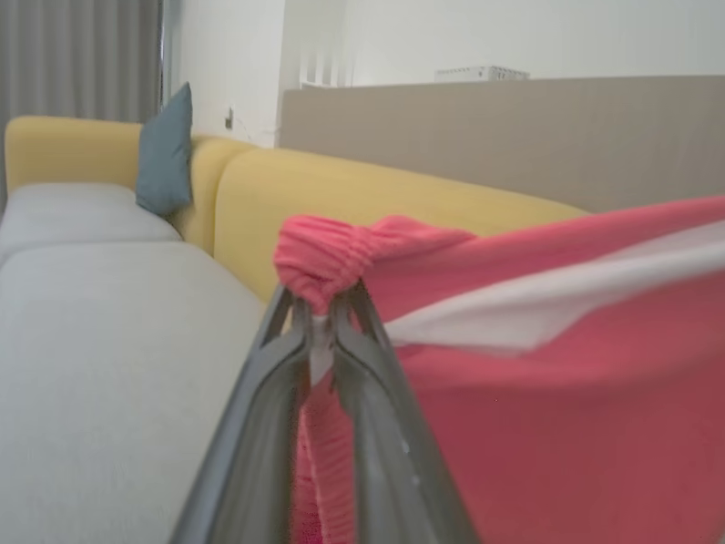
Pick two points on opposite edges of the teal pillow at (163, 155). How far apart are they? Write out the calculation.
Real size ≈ 41.6 cm
Opposite edges: (163, 107), (163, 215)
Apparent size = 215 − 107 = 108 px
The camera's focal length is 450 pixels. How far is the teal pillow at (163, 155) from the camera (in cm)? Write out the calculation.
Depth = focal length × real size ÷ apparent size = 450 × 41.6 ÷ 108 = 173.3 cm
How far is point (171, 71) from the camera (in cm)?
307.5
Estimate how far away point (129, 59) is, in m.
3.18
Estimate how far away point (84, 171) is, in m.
2.38
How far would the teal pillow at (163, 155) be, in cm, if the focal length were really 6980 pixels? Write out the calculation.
Depth = focal length × real size ÷ apparent size = 6980 × 41.6 ÷ 108 = 2688.6 cm
